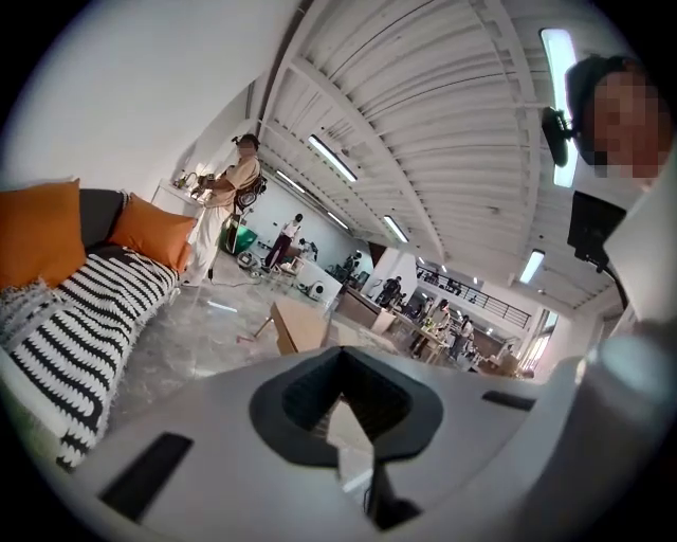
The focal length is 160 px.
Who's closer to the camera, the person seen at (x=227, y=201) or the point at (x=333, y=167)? the person seen at (x=227, y=201)
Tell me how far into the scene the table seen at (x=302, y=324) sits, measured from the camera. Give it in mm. 1103 mm
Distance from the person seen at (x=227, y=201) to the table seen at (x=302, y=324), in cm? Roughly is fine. 124 cm
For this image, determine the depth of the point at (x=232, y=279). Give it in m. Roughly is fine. 1.92 m
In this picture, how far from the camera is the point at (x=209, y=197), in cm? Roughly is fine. 111 cm
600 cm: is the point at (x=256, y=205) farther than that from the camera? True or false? false
